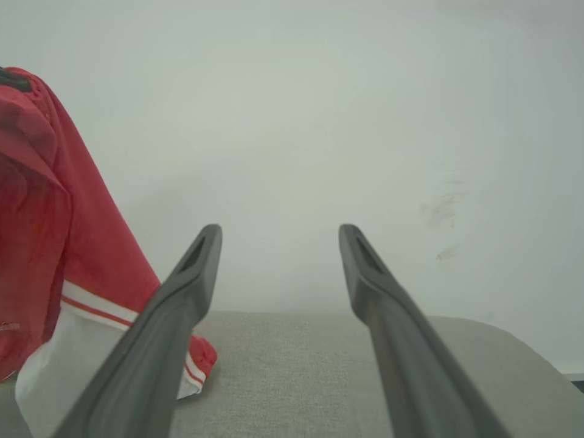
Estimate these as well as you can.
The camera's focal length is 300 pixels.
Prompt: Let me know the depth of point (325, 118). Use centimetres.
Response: 52.9 centimetres

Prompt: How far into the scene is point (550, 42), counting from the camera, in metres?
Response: 0.495 metres

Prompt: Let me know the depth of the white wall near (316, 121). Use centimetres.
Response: 53.0 centimetres

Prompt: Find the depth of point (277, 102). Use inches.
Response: 20.5 inches

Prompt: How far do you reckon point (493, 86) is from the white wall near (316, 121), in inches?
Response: 12.3 inches

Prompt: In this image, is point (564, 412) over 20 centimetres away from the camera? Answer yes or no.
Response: Yes

